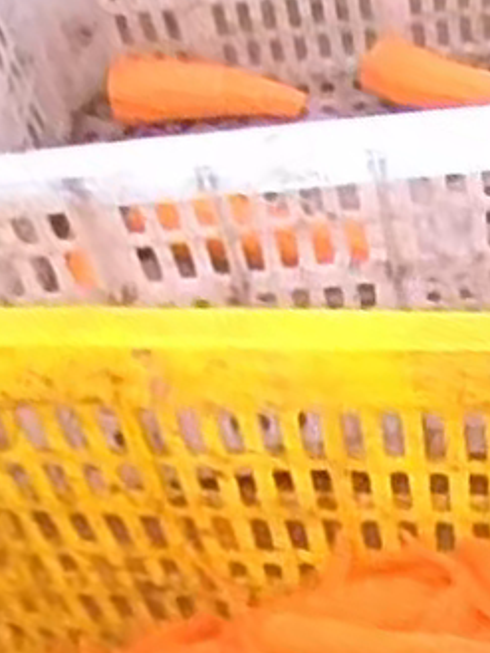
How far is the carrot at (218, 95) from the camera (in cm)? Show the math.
Opposite edges: (104, 92), (304, 92)
Actual size ≈ 14.4 cm
Size in the image = 304 − 104 = 200 px
Focal length ≈ 1380 px
Depth = focal length × actual size ÷ size in the image = 1380 × 14.4 ÷ 200 = 99.4 cm
